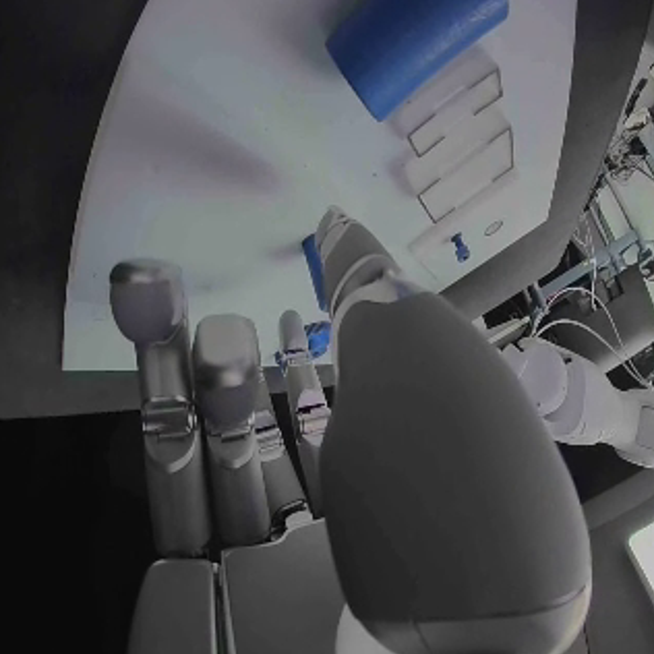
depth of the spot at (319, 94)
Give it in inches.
about 4.1 in
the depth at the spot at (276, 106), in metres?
about 0.103 m
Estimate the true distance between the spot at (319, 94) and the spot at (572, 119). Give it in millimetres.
about 213 mm
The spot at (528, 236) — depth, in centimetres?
about 32.4 cm
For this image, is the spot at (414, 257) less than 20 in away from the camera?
yep
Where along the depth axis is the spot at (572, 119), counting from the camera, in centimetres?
about 14.8 cm
